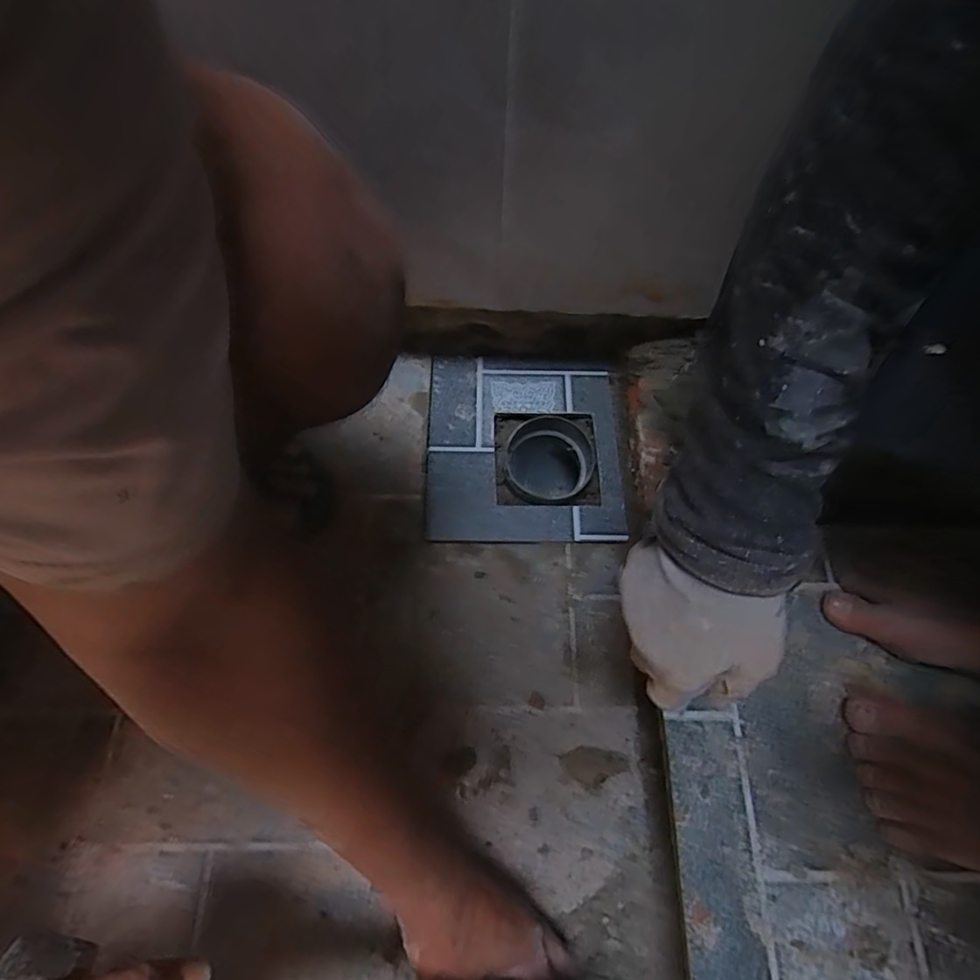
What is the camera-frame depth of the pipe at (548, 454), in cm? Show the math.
Edge pixels: (502, 461), (594, 461)
Actual size parallel to the image plane ≈ 10.4 cm
Apparent size = 594 − 502 = 92 px
Focal length ≈ 550 px
Distance from the camera = focal length × actual size / apparent size = 550 × 10.4 / 92 = 62.2 cm
